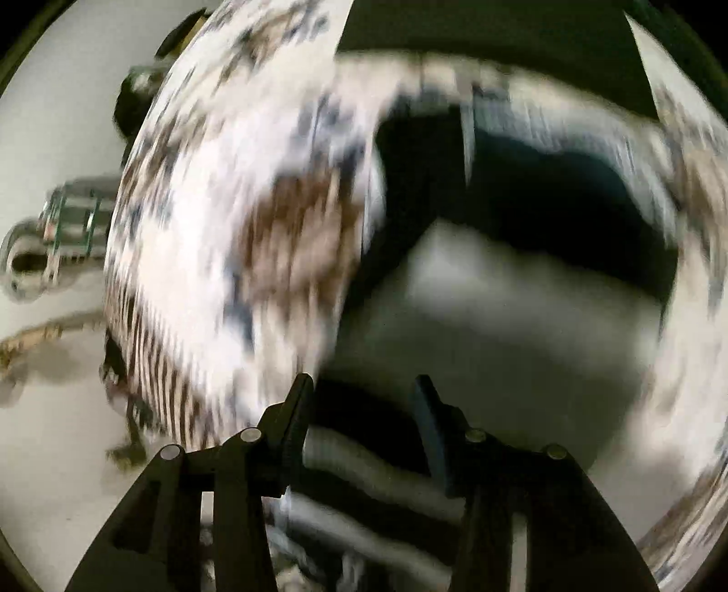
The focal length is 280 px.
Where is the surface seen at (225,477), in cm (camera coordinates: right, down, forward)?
(-3.7, 4.4, 5.8)

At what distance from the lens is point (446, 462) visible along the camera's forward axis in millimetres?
70

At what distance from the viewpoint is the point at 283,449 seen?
0.07 meters

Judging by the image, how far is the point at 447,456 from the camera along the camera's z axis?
0.07 m

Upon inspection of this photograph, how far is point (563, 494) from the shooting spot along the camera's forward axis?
0.05m

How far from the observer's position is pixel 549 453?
0.207ft

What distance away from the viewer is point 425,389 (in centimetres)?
10.9

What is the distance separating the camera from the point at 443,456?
0.07 meters

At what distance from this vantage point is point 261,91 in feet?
0.82

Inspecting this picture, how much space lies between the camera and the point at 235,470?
0.202 ft
